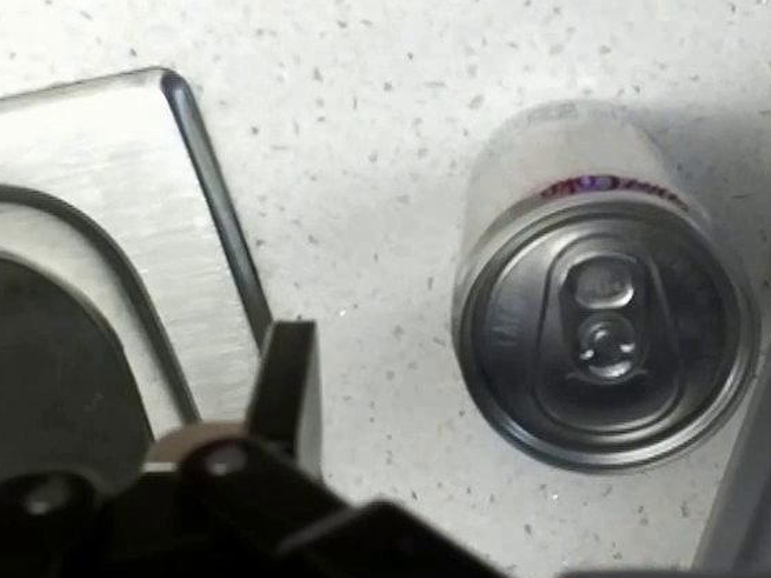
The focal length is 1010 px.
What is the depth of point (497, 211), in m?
0.192
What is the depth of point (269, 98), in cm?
28.2
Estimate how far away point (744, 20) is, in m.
0.265
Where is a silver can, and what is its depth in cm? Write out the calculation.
Position in the image: (603, 298)
Opposite edges: (465, 377), (705, 215)
Size in pixels = sqrt((705 - 465)^2 + (377 - 215)^2) = 290 px
True size ≈ 5.2 cm
Distance from the camera = focal length * true size / size in pixels = 1010 * 5.2 / 290 = 18.1 cm
